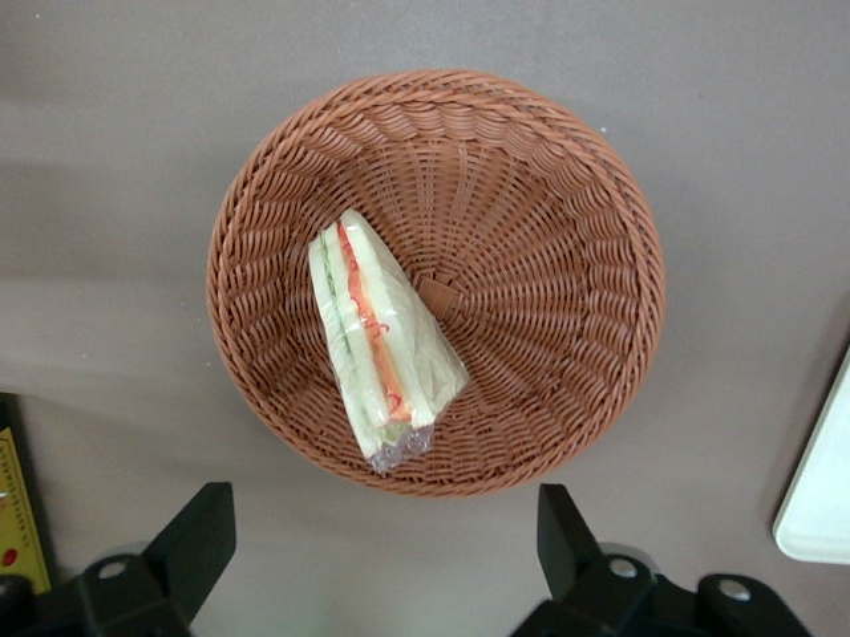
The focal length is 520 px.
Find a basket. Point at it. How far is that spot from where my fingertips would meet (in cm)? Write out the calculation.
Where the fingertips would meet: at (390, 490), depth ~ 16.3 cm
Basket: at (558, 266), depth ~ 35.6 cm
Forward = object depth - fingertip depth = 35.6 - 16.3 = 19.3 cm
Right of the fingertips ~ 10.2 cm
Down from the fingertips ~ -9.4 cm
Straight-line distance = sqrt(forward**2 + right**2 + down**2) = sqrt(19.3**2 + 10.2**2 + (-9.4)**2) = 23.8 cm
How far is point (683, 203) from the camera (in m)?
0.351
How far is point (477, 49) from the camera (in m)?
0.320
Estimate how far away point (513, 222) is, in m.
0.344
